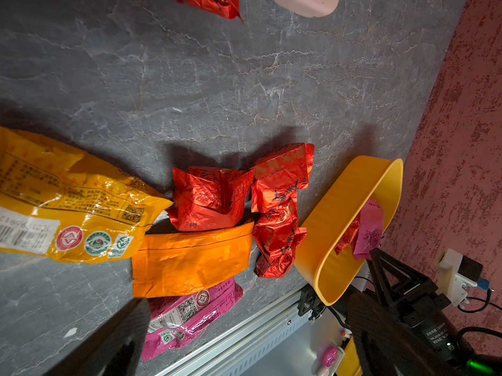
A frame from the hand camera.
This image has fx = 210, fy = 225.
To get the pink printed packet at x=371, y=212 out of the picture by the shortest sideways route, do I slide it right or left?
right

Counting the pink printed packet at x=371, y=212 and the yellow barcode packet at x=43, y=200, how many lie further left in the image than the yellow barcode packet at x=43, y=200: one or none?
none

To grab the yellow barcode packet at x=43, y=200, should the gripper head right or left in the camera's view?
left

